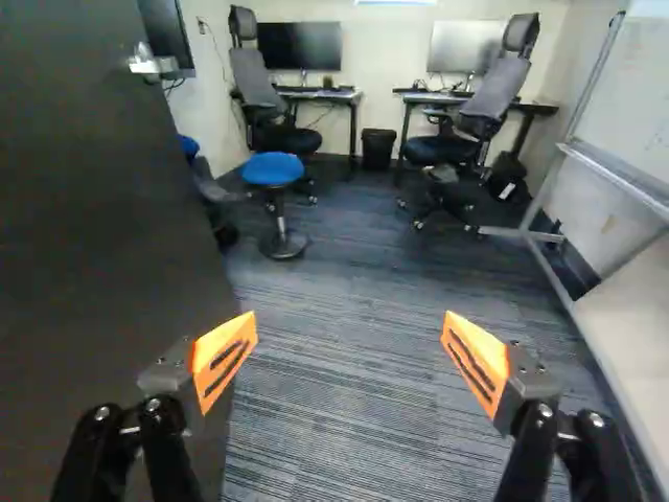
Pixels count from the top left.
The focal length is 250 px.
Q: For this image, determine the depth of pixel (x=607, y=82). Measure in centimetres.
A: 108
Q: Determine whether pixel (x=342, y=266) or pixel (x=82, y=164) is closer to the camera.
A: pixel (x=82, y=164)
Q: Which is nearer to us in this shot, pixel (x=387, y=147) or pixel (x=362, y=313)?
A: pixel (x=362, y=313)
